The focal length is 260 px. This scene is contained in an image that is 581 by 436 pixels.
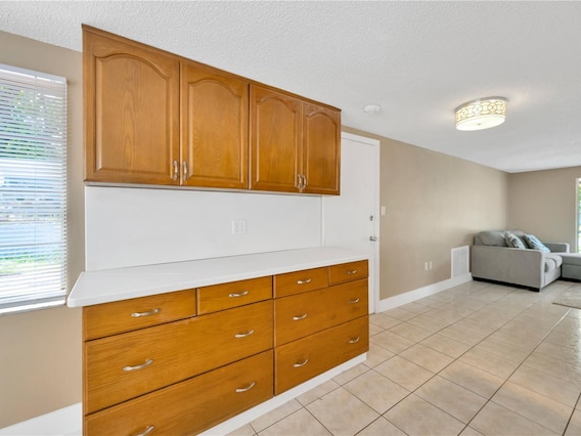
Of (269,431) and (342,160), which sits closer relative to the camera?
(269,431)

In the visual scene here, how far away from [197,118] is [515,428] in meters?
2.66

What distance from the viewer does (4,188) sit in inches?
54.2

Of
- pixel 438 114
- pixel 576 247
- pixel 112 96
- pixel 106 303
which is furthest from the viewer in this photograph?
pixel 576 247

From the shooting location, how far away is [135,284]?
1270 mm

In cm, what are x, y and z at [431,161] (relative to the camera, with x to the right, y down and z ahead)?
(216, -87, 390)

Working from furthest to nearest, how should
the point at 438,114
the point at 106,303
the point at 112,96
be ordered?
the point at 438,114 > the point at 112,96 > the point at 106,303

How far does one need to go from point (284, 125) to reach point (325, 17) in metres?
0.83

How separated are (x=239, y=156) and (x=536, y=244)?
18.6ft

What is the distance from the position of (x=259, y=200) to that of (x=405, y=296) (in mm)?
2599

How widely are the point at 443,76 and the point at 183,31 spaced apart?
1722 millimetres

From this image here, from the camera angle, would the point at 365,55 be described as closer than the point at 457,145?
Yes

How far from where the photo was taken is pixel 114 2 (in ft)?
3.96

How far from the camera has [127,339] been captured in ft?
3.83

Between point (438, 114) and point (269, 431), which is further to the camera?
point (438, 114)

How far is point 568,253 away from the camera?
4837mm

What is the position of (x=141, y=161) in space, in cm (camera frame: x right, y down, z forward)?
(-86, -33, 149)

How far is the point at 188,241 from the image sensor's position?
6.13 ft

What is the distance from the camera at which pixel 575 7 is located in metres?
1.19

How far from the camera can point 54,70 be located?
1506 millimetres

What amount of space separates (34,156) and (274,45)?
1492mm

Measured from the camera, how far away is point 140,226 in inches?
67.0

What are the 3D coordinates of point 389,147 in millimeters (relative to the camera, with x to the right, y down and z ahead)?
(1291, -913, 3321)
